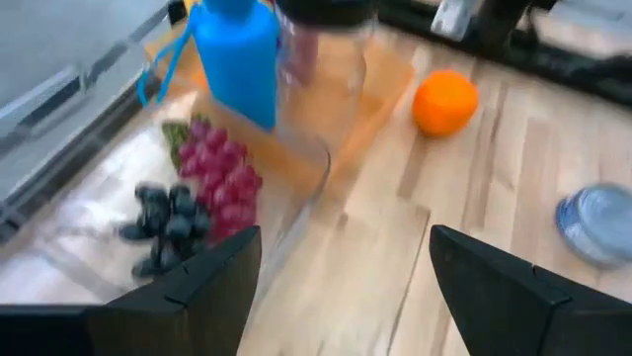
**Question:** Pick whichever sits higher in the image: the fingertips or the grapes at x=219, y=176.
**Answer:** the grapes at x=219, y=176

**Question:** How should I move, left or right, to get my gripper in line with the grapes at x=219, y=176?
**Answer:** left

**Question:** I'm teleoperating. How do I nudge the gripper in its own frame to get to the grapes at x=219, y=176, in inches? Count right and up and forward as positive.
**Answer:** [-3.9, -1.5, 6.9]

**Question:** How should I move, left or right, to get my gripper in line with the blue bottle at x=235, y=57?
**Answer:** left

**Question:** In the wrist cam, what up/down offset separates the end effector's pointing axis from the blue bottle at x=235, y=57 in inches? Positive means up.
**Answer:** 2.4

